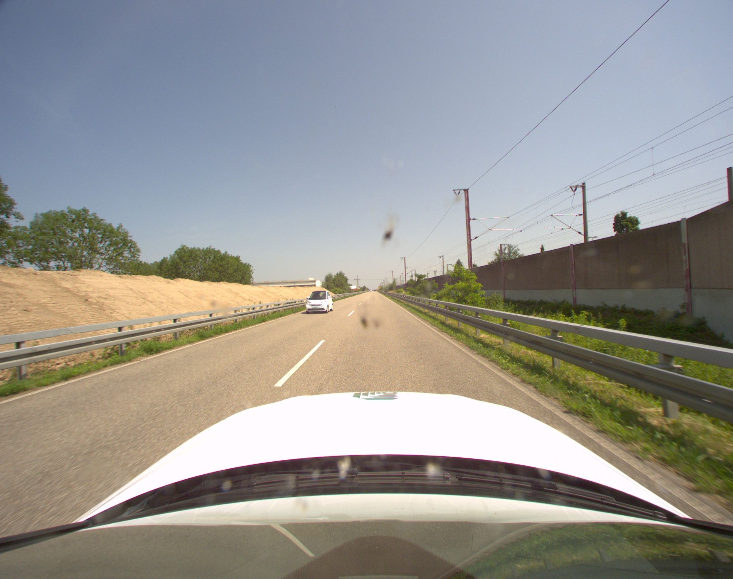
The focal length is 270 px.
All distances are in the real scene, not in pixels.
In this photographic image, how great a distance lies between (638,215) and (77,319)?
63948 mm

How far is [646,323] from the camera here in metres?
9.42

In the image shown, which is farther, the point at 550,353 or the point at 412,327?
the point at 412,327

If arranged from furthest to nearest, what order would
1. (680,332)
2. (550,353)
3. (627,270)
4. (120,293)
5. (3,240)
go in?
(3,240) → (120,293) → (627,270) → (680,332) → (550,353)

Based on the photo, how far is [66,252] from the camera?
2207 cm

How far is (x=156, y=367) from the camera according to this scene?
19.0 feet

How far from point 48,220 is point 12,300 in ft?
72.5

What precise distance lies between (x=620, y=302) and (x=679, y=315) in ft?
7.48

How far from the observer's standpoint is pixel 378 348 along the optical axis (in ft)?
23.3

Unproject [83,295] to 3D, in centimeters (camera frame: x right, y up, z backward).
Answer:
(-1055, -29, -1005)

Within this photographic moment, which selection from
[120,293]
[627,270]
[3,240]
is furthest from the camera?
[3,240]

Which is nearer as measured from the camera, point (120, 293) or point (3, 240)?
point (120, 293)

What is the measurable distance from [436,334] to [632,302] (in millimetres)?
8325

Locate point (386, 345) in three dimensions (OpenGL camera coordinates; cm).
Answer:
(40, -154, -740)

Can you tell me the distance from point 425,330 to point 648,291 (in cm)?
841

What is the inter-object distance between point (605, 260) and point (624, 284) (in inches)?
52.5

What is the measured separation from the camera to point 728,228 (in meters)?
6.91

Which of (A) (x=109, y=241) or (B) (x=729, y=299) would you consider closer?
(B) (x=729, y=299)

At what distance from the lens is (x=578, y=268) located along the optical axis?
1354 centimetres

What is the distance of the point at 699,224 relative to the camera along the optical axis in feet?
26.7

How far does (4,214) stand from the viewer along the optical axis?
603 inches

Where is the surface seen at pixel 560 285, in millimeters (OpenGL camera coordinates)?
(10297, 149, -14967)

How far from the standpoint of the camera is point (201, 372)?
534cm
